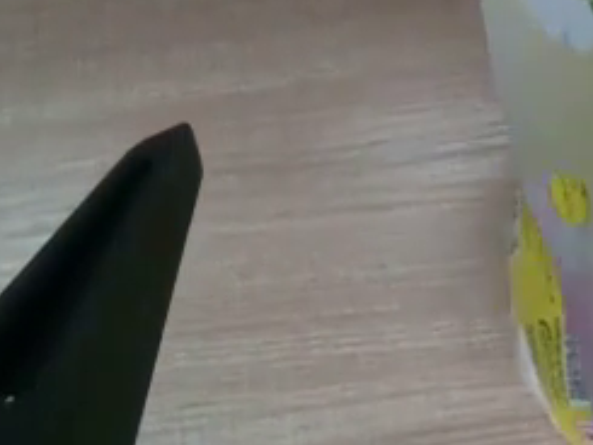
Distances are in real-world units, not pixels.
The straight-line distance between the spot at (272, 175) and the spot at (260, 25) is 6.3 cm.
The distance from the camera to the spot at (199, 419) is 29.6 cm.
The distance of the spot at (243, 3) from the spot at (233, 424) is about 16.4 cm.
